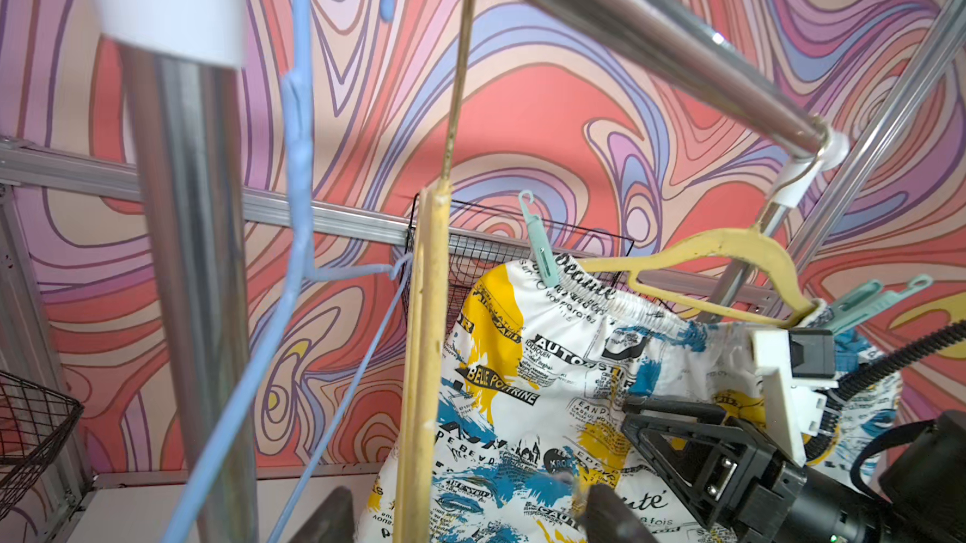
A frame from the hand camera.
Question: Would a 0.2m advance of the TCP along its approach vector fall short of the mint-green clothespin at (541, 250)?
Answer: Yep.

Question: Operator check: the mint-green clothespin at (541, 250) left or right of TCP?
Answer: Right.

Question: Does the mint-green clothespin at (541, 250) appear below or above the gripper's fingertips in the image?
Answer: Above.

